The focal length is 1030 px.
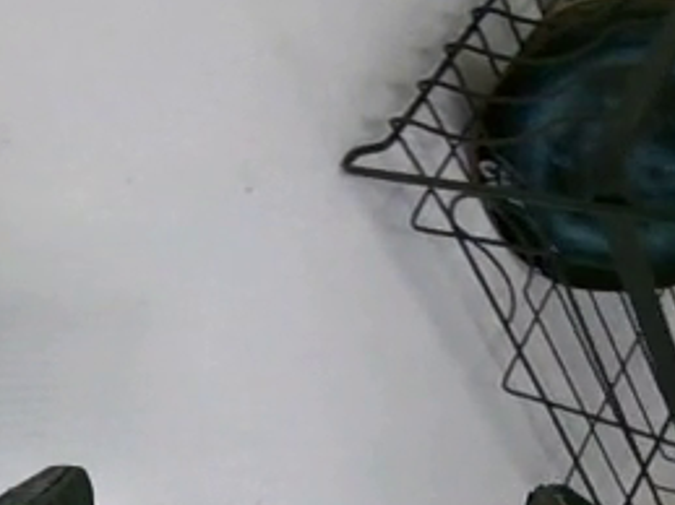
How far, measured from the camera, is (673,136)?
1.691 ft

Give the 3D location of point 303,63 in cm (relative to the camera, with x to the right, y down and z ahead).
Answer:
(-1.5, -8.3, 46.9)

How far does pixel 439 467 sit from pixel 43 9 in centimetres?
33.9

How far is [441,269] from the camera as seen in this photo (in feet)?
1.846

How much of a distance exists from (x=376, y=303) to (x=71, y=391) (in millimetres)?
182

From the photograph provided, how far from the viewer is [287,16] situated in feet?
1.508

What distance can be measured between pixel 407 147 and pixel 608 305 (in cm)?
24.3

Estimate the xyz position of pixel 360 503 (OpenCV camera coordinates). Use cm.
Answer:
(1.3, 13.4, 53.4)

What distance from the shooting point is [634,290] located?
0.418 metres

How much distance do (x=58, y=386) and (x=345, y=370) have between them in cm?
16.6

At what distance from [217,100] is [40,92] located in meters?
0.083

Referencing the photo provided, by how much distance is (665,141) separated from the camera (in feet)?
1.704

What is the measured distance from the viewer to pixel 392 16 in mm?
509

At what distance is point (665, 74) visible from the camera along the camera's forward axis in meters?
0.397

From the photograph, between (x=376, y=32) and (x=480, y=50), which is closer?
(x=376, y=32)

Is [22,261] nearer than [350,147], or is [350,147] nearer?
[22,261]

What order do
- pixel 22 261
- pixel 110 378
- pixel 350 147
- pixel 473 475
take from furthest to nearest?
pixel 473 475
pixel 350 147
pixel 110 378
pixel 22 261

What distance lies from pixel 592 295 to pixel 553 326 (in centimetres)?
4.0

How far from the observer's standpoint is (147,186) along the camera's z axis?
41.2 cm

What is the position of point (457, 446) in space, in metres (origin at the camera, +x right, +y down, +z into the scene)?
(0.071, 0.114, 0.594)

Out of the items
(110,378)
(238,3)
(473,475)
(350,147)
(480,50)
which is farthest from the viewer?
(473,475)

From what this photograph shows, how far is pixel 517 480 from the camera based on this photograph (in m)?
0.650

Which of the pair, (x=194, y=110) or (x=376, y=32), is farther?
(x=376, y=32)
